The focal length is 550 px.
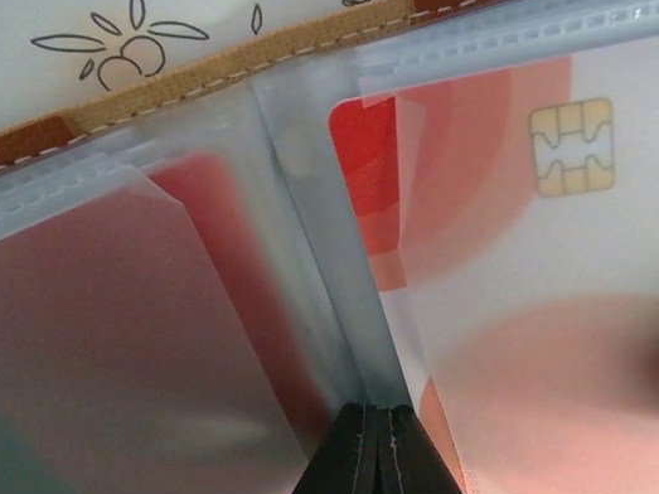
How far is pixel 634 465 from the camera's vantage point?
0.297ft

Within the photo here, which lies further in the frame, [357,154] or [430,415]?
[430,415]

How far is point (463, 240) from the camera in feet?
0.236

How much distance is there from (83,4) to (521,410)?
0.085 m

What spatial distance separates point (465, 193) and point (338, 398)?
0.040m

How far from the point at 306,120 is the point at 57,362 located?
4.3cm

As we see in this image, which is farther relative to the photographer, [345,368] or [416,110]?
[345,368]

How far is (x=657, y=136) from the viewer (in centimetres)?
6.3

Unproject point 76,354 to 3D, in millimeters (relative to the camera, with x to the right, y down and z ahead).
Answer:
(-31, 13, 70)

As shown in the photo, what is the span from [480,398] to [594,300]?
0.079 ft

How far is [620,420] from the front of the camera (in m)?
0.086

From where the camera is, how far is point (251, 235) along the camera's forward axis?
71mm

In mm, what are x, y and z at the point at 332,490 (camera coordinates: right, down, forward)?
(0, 28, 64)

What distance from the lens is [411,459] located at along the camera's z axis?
70mm

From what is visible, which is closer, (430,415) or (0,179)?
(0,179)

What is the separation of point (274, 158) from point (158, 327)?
0.026 meters

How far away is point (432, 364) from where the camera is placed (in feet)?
0.272

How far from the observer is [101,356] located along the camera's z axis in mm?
71

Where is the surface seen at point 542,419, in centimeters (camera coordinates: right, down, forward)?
(3.5, 2.8, 8.8)

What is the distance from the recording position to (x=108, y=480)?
0.260 ft

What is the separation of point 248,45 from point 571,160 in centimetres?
4.3
